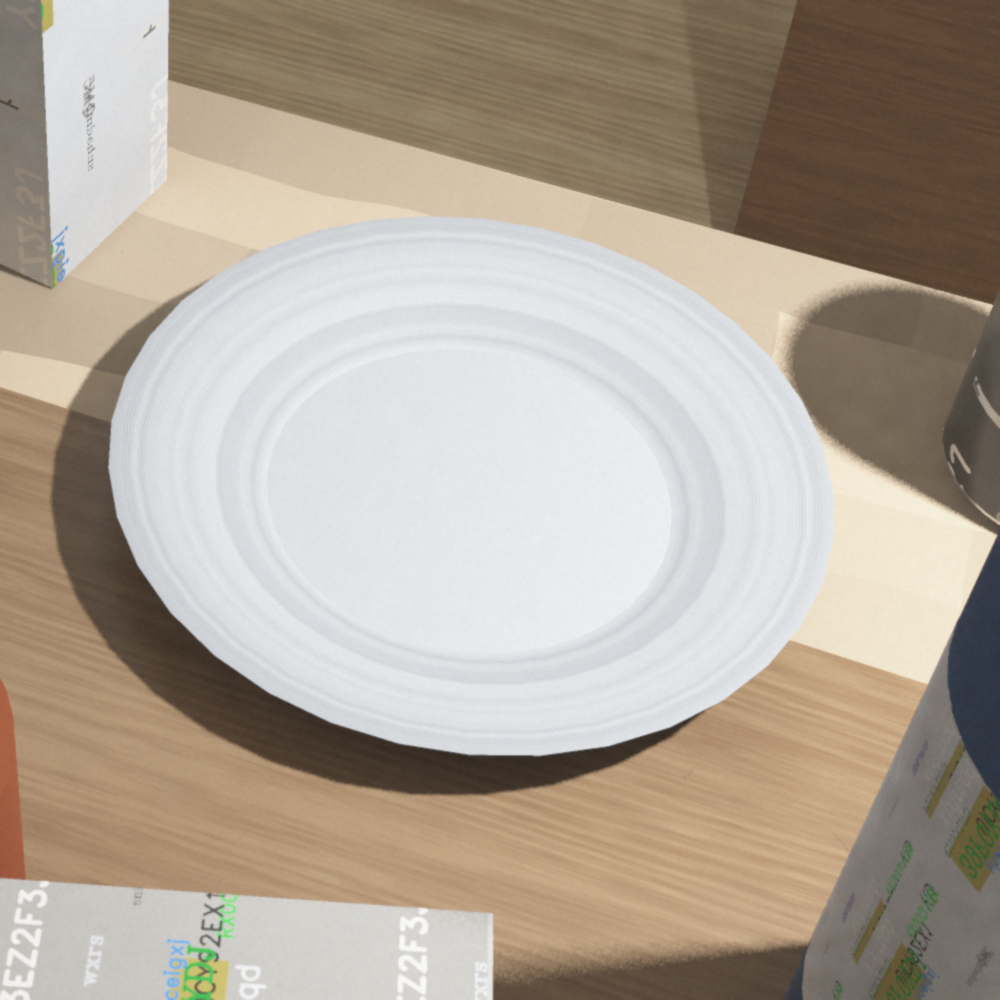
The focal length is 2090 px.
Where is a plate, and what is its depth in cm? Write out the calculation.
Pixel: (471, 485)
Edge pixels: (111, 429), (831, 542)
Size in the image = √((831 − 111)² + (542 − 429)²) = 729 px
Actual size ≈ 20.5 cm
Distance = focal length × actual size ÷ size in the image = 2090 × 20.5 ÷ 729 = 58.8 cm
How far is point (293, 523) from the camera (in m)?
0.591
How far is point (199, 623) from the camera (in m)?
0.544
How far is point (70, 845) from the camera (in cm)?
51.7
